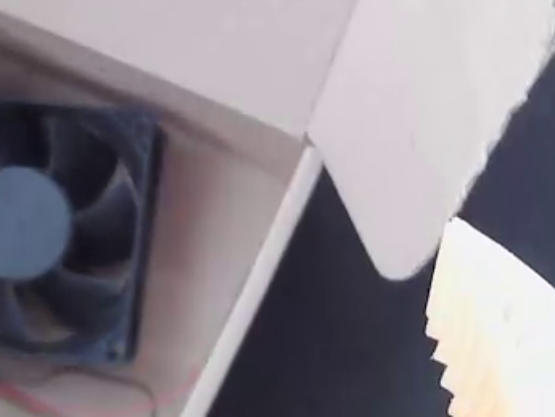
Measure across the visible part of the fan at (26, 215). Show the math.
True size: about 9.4 cm
Edges: (10, 347), (41, 106)
Apparent size = sqrt((41 - 10)^2 + (347 - 106)^2) = 243 px
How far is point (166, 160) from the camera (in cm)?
34.5
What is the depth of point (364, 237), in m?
0.20
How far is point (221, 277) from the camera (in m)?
0.34
